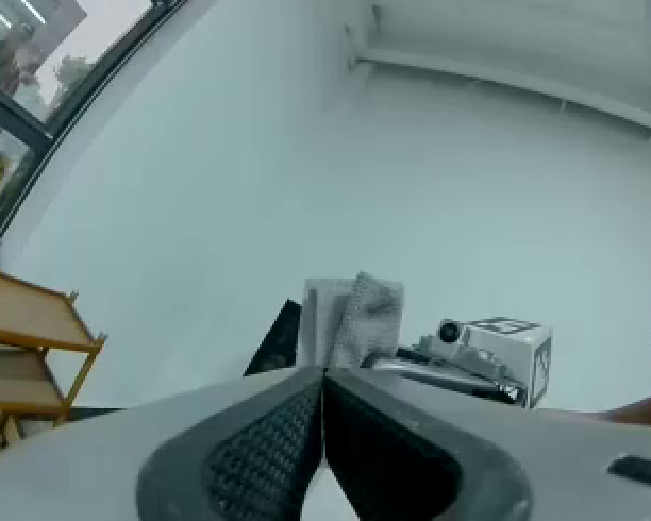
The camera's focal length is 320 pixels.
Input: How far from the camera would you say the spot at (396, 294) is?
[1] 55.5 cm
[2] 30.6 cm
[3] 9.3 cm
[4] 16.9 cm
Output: 4
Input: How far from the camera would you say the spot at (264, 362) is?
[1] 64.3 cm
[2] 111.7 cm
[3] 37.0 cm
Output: 2
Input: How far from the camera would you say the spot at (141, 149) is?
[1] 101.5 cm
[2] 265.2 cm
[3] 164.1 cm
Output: 1
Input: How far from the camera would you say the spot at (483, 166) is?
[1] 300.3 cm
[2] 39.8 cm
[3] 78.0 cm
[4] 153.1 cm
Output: 4
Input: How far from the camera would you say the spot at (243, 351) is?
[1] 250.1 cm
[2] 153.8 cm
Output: 2
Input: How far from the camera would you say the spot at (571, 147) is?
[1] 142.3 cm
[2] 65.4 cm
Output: 1
